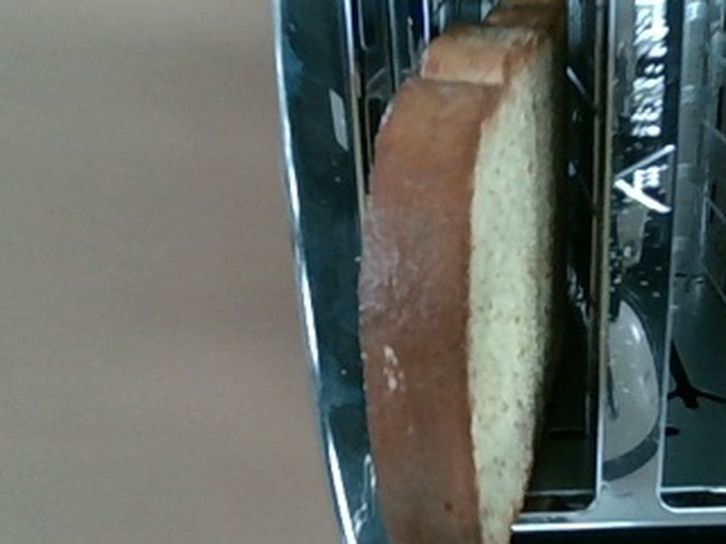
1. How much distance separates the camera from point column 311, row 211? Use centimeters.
19.2 centimeters
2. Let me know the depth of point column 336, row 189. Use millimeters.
188 millimeters
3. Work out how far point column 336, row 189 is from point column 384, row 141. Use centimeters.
4.0 centimeters
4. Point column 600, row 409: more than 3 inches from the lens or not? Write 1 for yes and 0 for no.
1
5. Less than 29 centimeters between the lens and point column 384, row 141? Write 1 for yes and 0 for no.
1
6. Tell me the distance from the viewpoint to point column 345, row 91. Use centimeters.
18.0 centimeters
